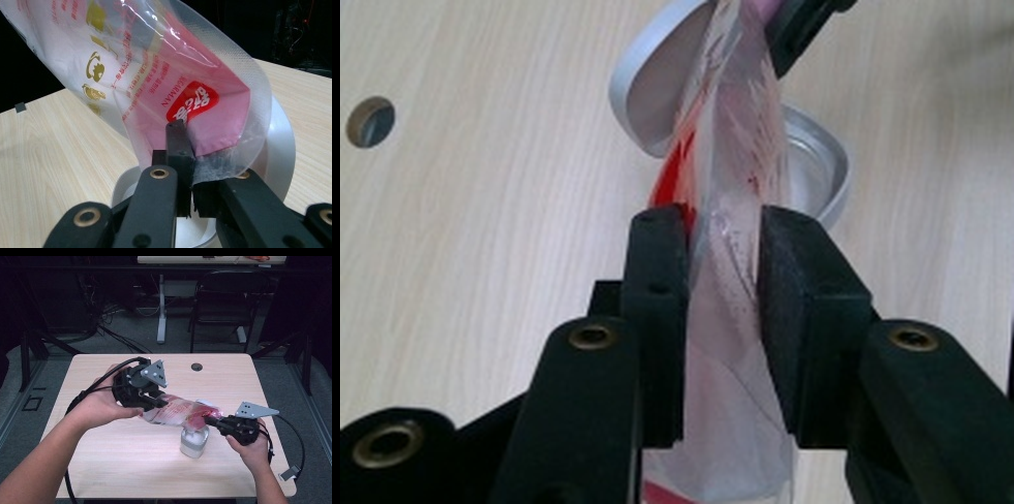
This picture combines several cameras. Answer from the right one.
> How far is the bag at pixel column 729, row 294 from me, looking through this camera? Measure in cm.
Approx. 10.2cm.
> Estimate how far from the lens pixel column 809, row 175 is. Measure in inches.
Approx. 12.3in.
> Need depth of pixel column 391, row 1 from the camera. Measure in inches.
Approx. 20.6in.
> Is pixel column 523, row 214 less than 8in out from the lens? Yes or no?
No.
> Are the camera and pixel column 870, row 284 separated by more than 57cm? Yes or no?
No.
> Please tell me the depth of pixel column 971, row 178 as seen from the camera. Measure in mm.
Approx. 373mm.
